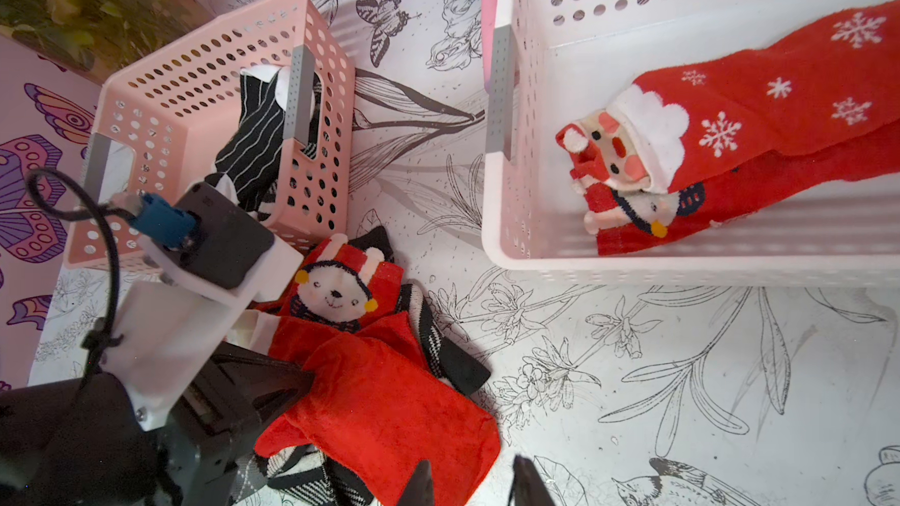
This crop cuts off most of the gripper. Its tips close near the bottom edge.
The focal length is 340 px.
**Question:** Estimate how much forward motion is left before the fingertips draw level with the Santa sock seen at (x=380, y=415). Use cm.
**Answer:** 10.8

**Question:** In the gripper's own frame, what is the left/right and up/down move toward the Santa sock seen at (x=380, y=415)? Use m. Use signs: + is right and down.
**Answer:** [-0.063, 0.089]

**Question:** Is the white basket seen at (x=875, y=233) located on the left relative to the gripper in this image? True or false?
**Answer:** False.

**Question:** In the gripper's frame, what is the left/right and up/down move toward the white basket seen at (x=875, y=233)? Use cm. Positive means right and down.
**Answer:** [22.7, -2.6]

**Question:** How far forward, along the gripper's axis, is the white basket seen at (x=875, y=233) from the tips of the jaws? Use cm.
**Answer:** 12.4

